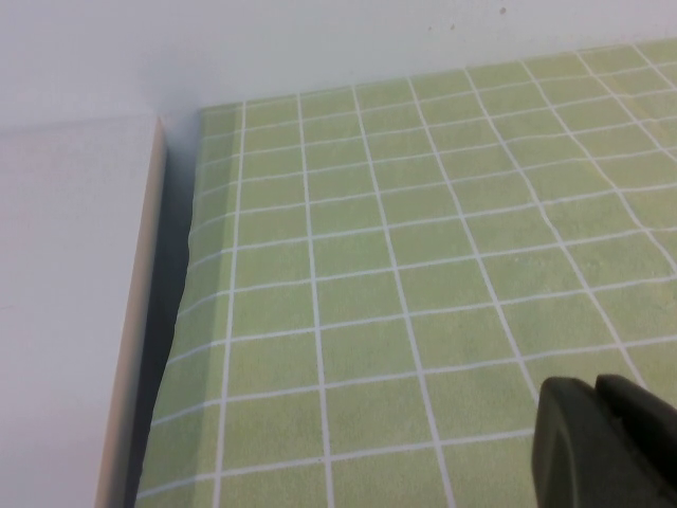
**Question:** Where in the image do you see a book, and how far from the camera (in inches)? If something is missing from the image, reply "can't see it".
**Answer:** can't see it

**Question:** Could you work out the distance between the white ledge at (63, 319) and the point at (324, 344)? If something is missing from the image, reply "can't see it".
**Answer:** 6.5 inches

